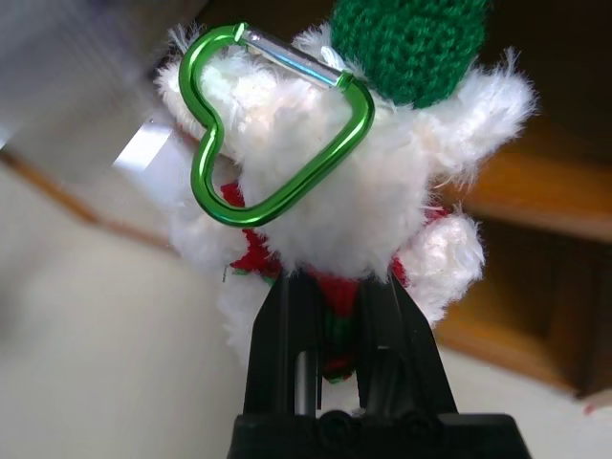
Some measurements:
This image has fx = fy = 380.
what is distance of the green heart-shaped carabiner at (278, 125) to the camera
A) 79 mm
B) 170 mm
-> A
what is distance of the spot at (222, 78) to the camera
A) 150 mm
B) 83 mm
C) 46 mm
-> B
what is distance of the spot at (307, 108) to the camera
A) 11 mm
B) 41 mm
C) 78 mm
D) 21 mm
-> C
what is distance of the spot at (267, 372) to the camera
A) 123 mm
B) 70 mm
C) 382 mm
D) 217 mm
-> B
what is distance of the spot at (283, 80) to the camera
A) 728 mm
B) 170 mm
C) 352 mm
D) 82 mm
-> D
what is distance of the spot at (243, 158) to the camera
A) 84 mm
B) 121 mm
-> A
